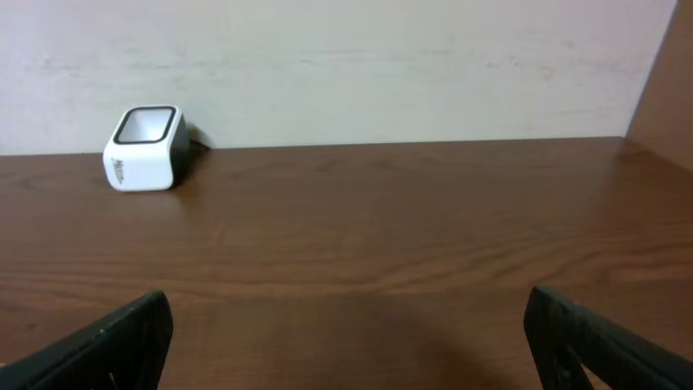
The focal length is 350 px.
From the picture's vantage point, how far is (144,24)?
509 millimetres

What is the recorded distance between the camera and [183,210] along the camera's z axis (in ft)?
1.444

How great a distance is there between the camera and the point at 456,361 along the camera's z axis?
26.1 centimetres

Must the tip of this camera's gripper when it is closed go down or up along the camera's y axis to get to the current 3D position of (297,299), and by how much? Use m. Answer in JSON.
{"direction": "down", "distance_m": 0.060}

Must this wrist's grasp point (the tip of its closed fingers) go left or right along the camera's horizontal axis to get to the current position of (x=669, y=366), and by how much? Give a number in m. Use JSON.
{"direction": "right", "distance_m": 0.054}

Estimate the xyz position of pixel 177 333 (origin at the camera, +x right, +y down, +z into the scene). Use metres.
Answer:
(-0.136, 0.114, 0.285)

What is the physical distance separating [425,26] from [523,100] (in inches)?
8.63

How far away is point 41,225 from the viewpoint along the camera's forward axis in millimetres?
415

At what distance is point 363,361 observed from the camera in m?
0.262

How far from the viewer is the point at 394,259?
1.177 ft

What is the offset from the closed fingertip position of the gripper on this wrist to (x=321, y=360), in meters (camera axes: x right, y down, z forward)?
(-0.017, 0.090, 0.168)

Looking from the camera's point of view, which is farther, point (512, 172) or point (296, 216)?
point (512, 172)

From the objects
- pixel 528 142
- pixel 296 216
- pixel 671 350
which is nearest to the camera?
pixel 671 350

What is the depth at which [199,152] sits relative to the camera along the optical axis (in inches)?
23.25

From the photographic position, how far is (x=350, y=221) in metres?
0.416

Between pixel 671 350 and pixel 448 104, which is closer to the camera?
pixel 671 350

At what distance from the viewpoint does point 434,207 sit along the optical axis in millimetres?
440

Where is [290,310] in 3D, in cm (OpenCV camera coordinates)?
(-4.5, 10.1, 30.4)

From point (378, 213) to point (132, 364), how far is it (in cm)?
36.3

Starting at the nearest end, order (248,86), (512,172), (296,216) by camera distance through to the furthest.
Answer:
(296,216) → (512,172) → (248,86)

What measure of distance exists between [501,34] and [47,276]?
0.667m

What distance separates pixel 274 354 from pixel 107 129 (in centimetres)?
51.7

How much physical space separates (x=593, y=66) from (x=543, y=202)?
0.304 m

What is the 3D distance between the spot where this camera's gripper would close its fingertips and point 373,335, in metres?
0.204

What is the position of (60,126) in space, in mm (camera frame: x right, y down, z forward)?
(-469, -111, 575)

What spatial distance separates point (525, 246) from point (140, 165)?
1.567ft

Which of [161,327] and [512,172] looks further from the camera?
[512,172]
